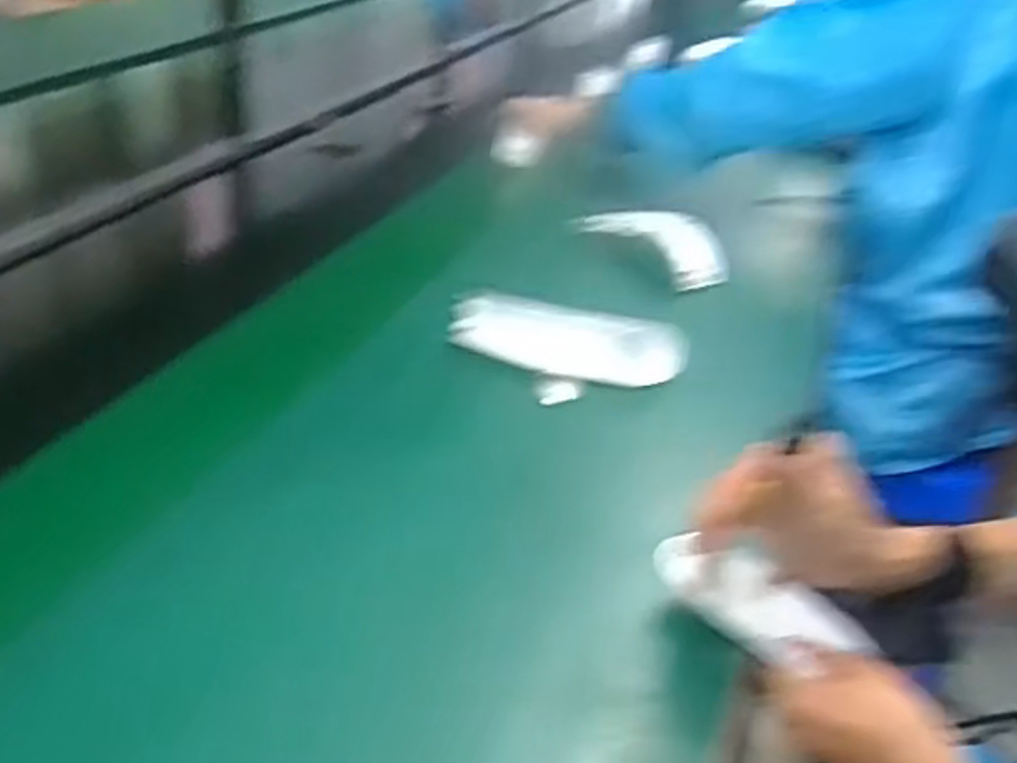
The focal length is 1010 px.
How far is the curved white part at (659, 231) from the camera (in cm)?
110.4
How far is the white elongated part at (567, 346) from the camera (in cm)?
91.6
